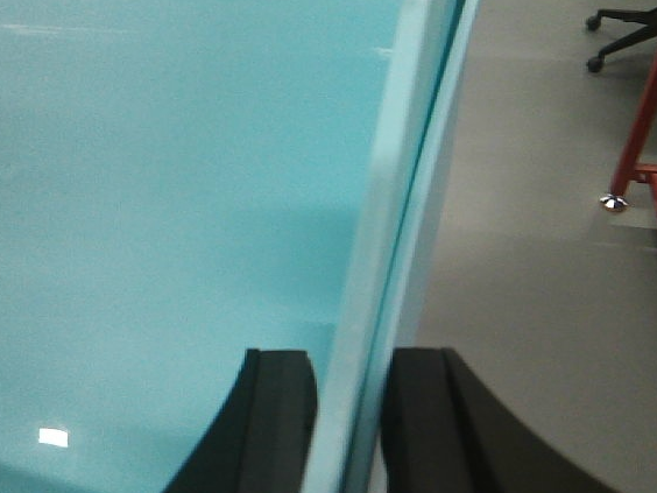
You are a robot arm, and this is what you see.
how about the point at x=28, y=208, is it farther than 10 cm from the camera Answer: Yep.
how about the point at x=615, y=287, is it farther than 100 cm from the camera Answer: Yep.
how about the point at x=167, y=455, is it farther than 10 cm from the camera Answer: Yep.
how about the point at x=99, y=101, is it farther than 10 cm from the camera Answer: Yep.
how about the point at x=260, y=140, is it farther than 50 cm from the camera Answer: Nope.
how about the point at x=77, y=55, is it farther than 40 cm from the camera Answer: Nope.
